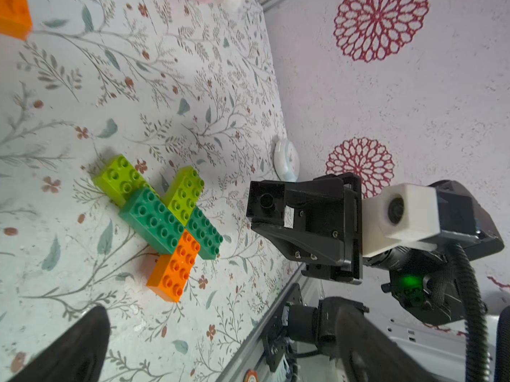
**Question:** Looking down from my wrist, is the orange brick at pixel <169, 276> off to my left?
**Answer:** yes

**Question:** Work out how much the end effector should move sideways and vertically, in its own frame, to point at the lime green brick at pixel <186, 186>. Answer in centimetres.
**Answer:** left: 4.7 centimetres / down: 4.7 centimetres

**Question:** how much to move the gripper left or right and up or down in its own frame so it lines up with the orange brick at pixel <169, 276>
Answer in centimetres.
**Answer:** left: 5.7 centimetres / down: 10.4 centimetres

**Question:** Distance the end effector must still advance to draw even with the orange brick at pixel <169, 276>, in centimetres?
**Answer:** 11.5 centimetres

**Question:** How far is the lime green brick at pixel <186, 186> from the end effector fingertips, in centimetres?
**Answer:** 20.0 centimetres

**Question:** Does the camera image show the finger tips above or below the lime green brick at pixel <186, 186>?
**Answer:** below

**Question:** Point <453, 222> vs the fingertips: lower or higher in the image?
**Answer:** higher

